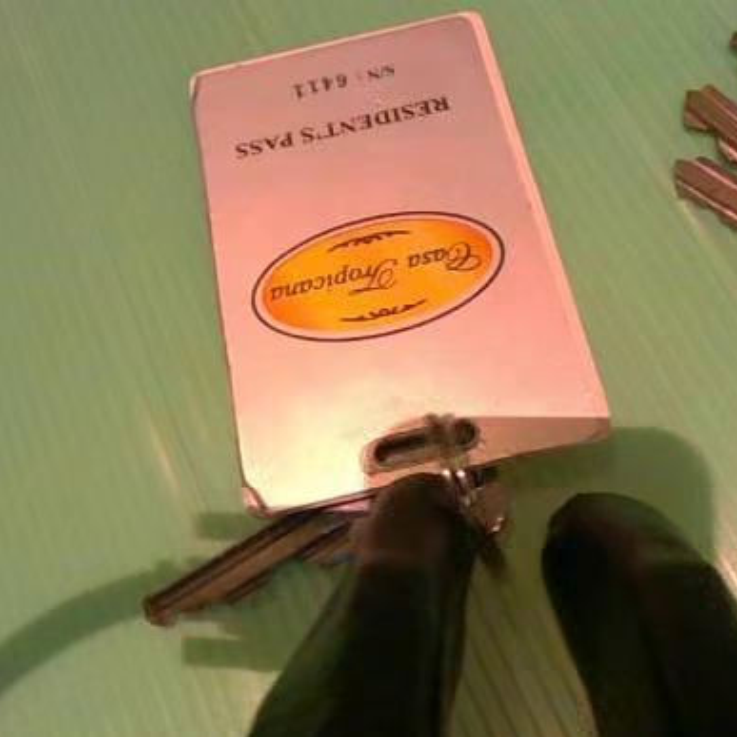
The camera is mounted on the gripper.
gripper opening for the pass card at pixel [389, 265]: 53 millimetres.
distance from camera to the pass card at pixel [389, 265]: 118 millimetres.
